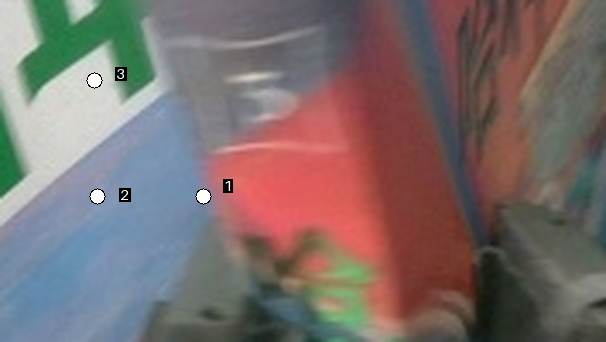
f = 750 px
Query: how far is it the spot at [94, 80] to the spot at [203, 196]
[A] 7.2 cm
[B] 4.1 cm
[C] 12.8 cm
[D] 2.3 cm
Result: B
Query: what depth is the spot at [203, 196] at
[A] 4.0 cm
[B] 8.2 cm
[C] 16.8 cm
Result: C
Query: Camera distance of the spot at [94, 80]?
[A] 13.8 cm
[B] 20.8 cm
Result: A
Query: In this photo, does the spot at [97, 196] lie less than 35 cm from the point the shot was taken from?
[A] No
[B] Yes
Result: B
